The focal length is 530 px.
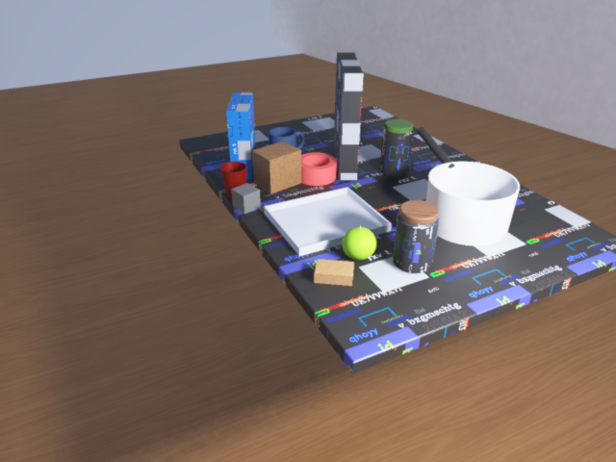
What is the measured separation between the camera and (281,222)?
1257mm

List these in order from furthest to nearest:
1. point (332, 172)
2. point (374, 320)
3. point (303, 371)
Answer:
point (303, 371) > point (332, 172) > point (374, 320)

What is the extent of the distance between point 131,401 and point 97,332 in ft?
1.37

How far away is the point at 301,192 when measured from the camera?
1397 millimetres

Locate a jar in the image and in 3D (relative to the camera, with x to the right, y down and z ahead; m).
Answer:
[416, 236], at (0.213, 0.010, 1.038)

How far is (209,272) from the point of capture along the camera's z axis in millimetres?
2465

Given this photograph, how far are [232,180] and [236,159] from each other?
11.6 cm

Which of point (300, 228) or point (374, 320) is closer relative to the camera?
point (374, 320)

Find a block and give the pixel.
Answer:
(245, 198)

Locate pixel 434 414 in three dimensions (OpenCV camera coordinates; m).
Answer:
(0.430, 0.623, 1.792)

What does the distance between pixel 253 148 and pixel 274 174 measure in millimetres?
179

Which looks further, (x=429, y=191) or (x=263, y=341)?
(x=263, y=341)

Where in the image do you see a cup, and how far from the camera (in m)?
(233,175), 1.320 m

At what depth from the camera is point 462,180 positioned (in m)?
1.31

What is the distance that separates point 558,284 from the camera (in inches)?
42.31

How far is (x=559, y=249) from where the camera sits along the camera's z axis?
117.1 centimetres

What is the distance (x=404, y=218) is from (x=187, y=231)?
1.92m

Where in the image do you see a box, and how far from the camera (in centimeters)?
(347, 115), 135.6 centimeters

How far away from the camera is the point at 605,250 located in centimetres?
116.8

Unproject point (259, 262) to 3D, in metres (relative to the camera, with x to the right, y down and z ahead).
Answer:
(-0.234, 0.151, 2.539)

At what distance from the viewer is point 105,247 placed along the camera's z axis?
103.88 inches
